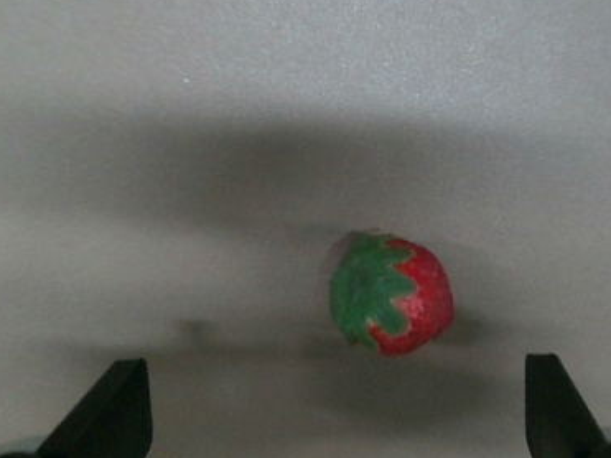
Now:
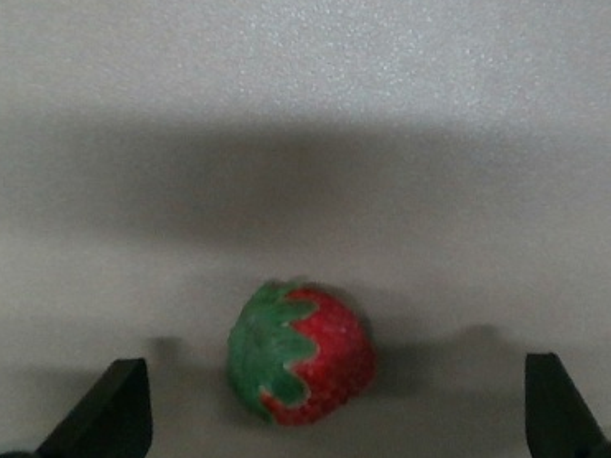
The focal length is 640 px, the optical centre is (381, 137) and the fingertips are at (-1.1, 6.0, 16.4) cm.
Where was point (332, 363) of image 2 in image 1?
[428, 302]
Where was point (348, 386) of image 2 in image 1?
[437, 323]
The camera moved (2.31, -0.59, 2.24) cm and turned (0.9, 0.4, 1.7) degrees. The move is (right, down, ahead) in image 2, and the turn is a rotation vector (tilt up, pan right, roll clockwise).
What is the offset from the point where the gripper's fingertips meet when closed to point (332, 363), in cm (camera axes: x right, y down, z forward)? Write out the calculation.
In image 1: (428, 302)
Lens distortion: small
With the camera's turn undone = (428, 302) rotated by (-0.9, -0.4, -1.7) degrees = (429, 311)
Parallax in x = 429 - 332 = 97 px
Pixels from centre = 429 - 381 = 48 px
Depth = (focal length × move right - pixels from centre × move ahead) / parallax = (640 × 2.31 - 48 × 2.24) / 97 = (1478.4 - 107.52) / 97 = 1370.88 / 97 = 14.1 cm
Right of the camera = (x - centre x) × depth / focal length = (332 - 381) × 14.1 / 640 = -1.1 cm
Down from the camera = (y - centre y) × depth / focal length = (363 - 137) × 14.1 / 640 = 5.0 cm
From the fingertips = (right, down, depth) - fingertips = (-1.1, 5.0, 14.1) - (-1.1, 6.0, 16.4) = (0.0, -1.0, -2.3) cm
Would the fingertips close on that exact spot? maybe
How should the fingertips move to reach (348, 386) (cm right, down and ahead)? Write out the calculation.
In image 1: (437, 323)
Lens distortion: small
With the camera's turn undone = (437, 323) rotated by (-0.9, -0.4, -1.7) degrees = (438, 332)
Parallax in x = 438 - 348 = 90 px
Pixels from centre = 438 - 381 = 57 px
Depth = (focal length × move right - pixels from centre × move ahead) / parallax = (640 × 2.31 - 57 × 2.24) / 90 = (1478.4 - 127.68) / 90 = 1350.72 / 90 = 15.0 cm
Right of the camera = (x - centre x) × depth / focal length = (348 - 381) × 15.0 / 640 = -0.8 cm
Down from the camera = (y - centre y) × depth / focal length = (386 - 137) × 15.0 / 640 = 5.8 cm
From the fingertips = (right, down, depth) - fingertips = (-0.8, 5.8, 15.0) - (-1.1, 6.0, 16.4) = (0.3, -0.2, -1.4) cm
Would the fingertips close on that exact spot? yes
